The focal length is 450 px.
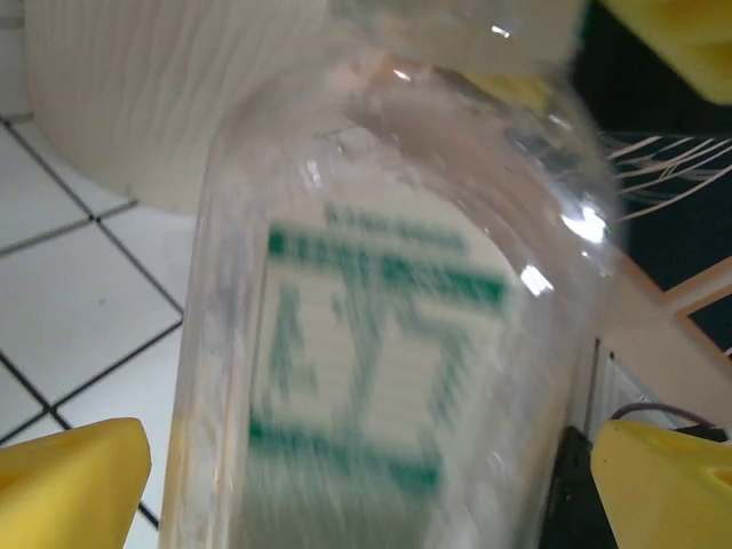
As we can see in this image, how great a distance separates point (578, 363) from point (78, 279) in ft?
1.872

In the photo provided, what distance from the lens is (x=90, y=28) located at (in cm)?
25.5

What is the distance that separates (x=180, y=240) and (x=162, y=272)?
0.115 feet

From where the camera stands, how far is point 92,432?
0.269 ft

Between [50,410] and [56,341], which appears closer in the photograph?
[50,410]

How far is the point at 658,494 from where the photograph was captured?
75 millimetres

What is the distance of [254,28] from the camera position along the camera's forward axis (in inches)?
9.55

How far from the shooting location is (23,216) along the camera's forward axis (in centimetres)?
29.9

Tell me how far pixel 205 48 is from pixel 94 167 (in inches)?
5.70

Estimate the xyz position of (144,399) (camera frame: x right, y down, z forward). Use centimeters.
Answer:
(-13.6, 7.6, 27.9)

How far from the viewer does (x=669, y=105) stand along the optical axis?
103 mm

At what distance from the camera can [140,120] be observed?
0.292 meters

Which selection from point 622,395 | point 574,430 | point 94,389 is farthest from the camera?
point 622,395

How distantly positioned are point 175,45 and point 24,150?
0.542 feet

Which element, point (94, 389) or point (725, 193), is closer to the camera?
point (94, 389)

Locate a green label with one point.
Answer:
(379, 343)

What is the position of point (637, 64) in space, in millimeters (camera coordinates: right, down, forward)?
(67, -52, 109)

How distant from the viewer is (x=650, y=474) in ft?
0.253
